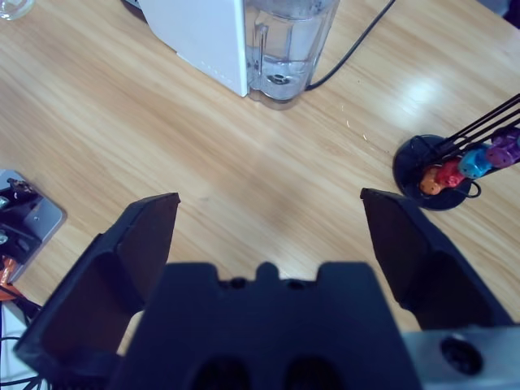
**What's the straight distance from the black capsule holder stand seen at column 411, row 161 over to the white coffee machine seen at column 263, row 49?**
roughly 245 mm

